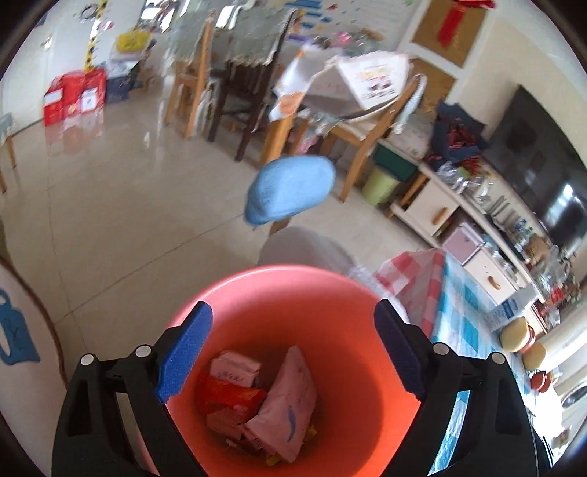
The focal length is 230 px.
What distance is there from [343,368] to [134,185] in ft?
3.784

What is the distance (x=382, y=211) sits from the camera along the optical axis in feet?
4.872

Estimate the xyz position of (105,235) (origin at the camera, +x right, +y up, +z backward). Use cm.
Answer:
(-74.7, 2.9, -65.8)

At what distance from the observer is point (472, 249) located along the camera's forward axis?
109.2 cm

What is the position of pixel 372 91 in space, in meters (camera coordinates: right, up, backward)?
(0.361, 0.702, -0.833)

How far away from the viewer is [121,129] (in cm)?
117.8

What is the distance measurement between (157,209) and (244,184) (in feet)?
1.557

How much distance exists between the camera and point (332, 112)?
1.080 metres

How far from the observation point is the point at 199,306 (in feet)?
0.319

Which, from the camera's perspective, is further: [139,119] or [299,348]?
[139,119]

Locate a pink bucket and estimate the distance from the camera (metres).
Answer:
[293, 293], 0.197 metres

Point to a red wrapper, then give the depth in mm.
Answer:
(230, 394), 203 mm

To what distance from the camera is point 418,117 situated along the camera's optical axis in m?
1.158

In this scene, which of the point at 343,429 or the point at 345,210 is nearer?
the point at 343,429

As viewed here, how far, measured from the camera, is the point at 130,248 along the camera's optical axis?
67.7cm

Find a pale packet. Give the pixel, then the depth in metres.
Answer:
(289, 403), 0.207 metres

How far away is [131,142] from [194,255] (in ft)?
3.506

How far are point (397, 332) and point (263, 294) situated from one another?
125 mm

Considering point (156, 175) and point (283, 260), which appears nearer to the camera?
point (283, 260)

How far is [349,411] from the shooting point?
0.683ft
